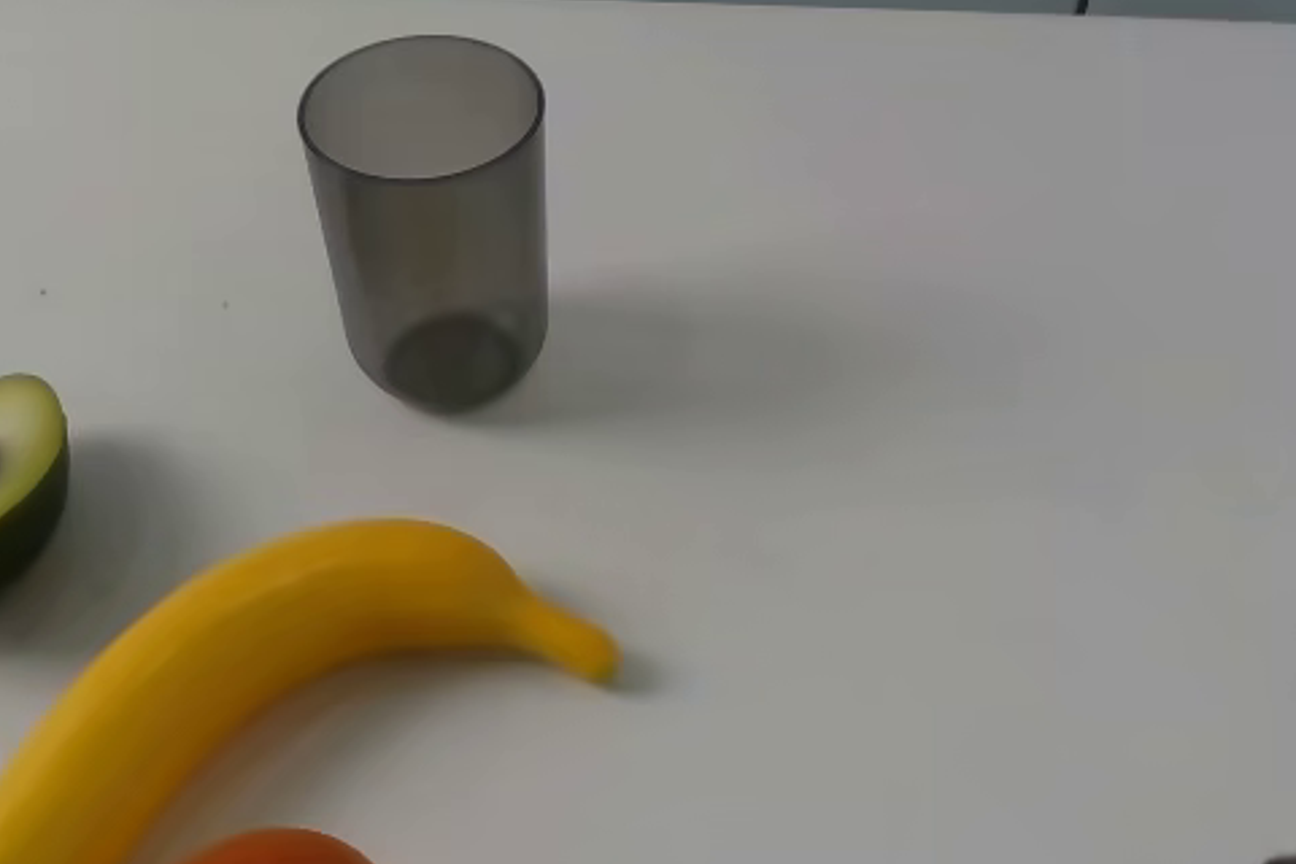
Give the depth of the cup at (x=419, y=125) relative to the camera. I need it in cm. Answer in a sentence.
The camera sees the cup at (x=419, y=125) at a depth of 47.4cm.
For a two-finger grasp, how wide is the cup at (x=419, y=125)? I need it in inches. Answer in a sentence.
The cup at (x=419, y=125) has a width of 2.4in.
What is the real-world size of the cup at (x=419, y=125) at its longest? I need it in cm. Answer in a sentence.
The real-world length of the cup at (x=419, y=125) comes to approximately 10.6cm.
